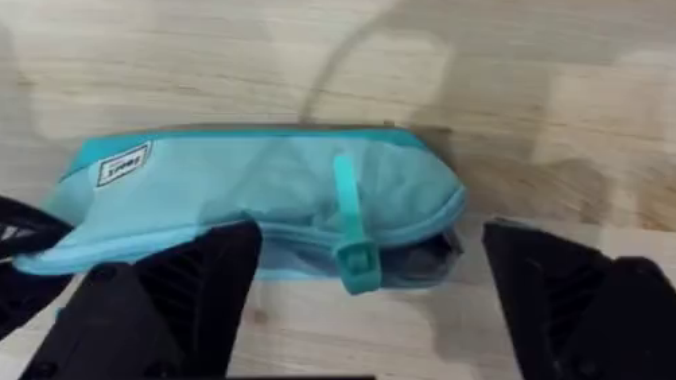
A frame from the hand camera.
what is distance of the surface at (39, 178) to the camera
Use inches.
13.2

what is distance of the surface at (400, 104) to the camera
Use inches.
11.3

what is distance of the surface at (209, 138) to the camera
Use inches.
10.8

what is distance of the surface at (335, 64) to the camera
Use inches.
11.4

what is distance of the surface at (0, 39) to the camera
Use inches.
12.7

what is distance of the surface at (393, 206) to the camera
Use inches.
8.8

